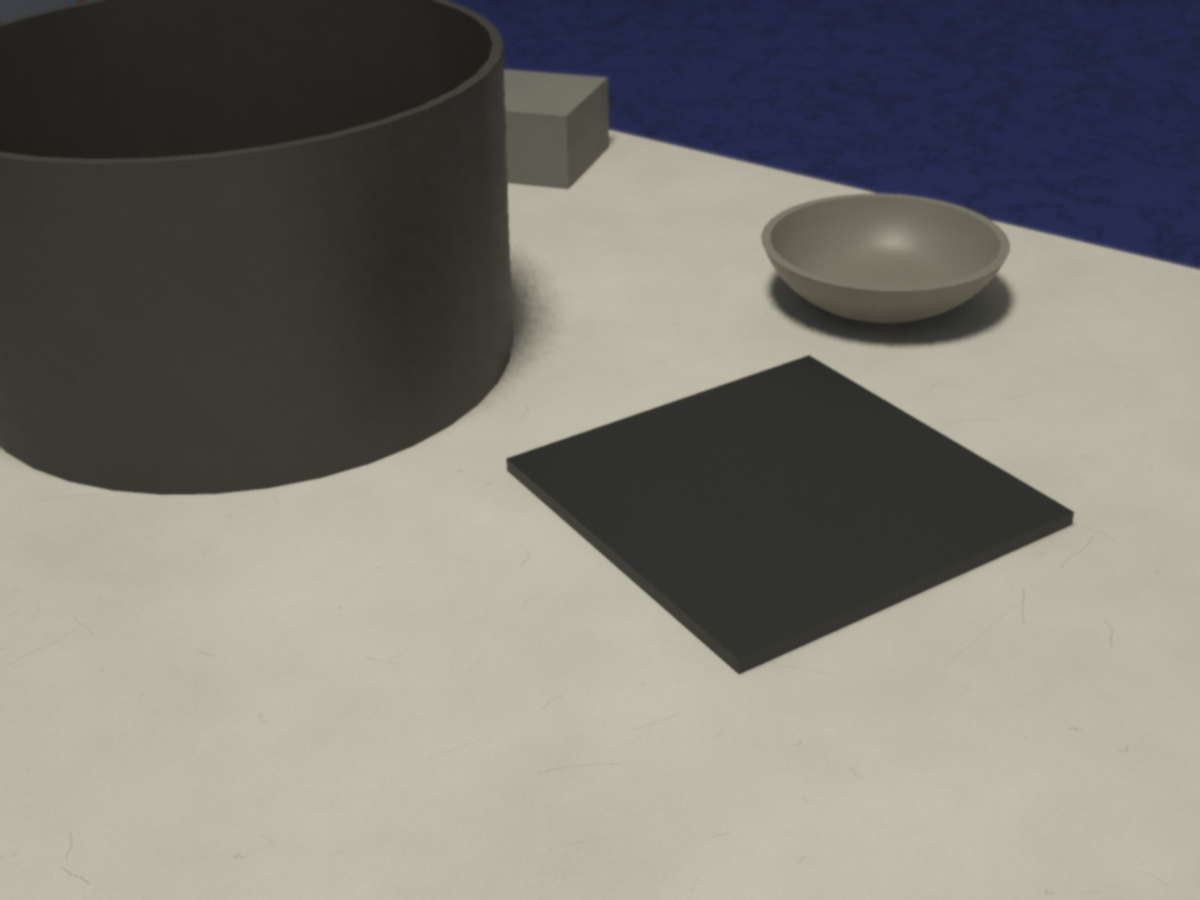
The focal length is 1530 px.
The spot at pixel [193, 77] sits 517 mm from the camera.
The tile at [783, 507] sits 393 mm from the camera.
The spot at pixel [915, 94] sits 3349 mm from the camera.
